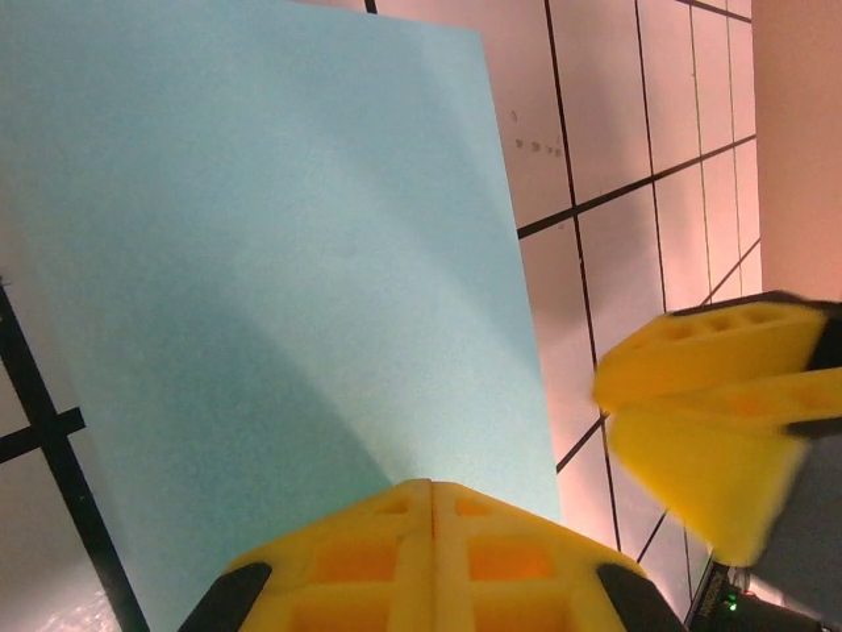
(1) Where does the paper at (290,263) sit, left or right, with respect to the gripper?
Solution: Left
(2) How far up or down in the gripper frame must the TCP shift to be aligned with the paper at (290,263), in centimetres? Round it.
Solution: 3 centimetres up
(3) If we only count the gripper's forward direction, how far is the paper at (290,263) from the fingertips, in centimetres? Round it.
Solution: 5 centimetres
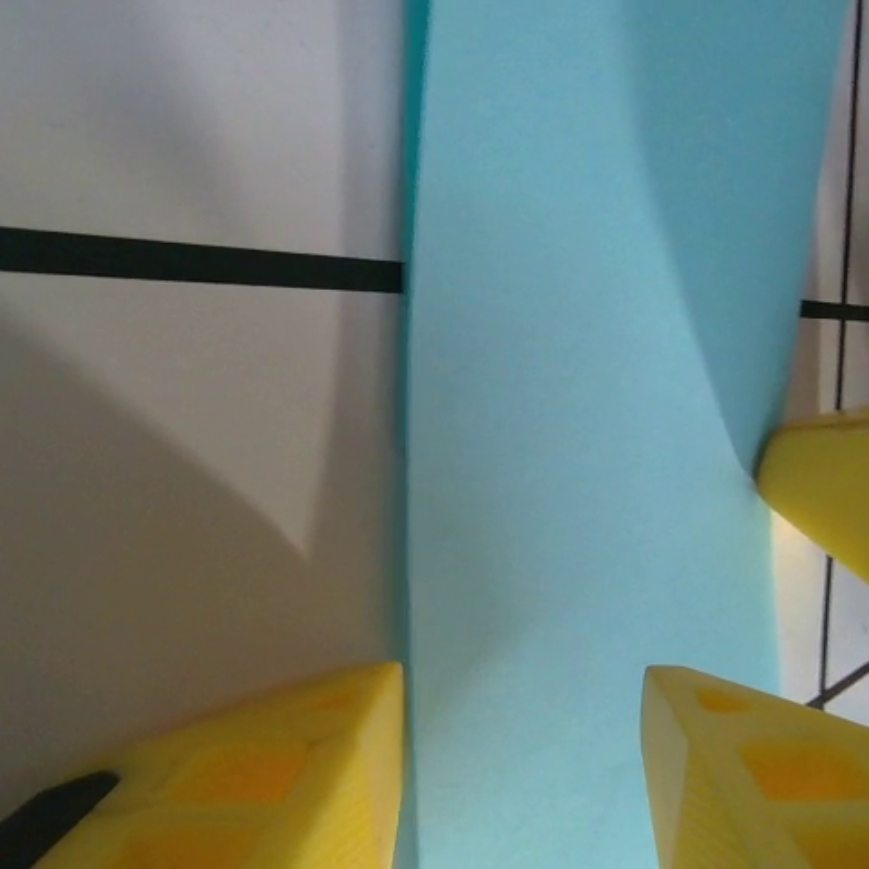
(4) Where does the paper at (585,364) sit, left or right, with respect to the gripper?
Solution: Right
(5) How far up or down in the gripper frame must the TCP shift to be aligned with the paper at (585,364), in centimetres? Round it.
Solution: 3 centimetres up
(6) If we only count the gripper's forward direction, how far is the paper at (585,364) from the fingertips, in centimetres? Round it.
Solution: 4 centimetres
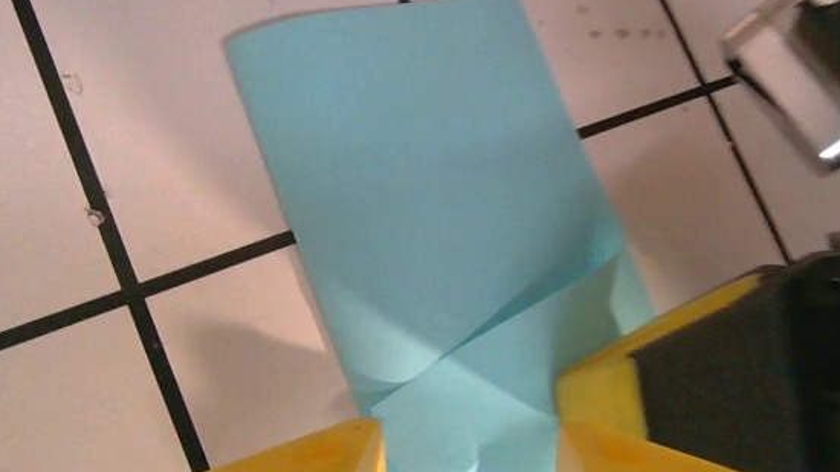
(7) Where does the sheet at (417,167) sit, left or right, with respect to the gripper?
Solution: Left
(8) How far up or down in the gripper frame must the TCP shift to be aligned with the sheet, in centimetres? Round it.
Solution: 1 centimetre up
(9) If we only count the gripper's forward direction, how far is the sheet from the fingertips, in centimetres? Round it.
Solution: 10 centimetres
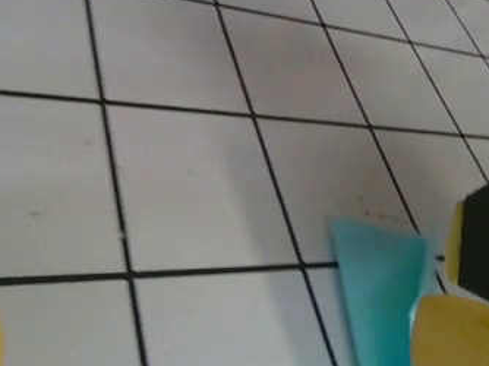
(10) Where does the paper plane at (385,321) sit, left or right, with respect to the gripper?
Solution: Right
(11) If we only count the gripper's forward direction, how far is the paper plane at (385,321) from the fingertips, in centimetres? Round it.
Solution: 16 centimetres
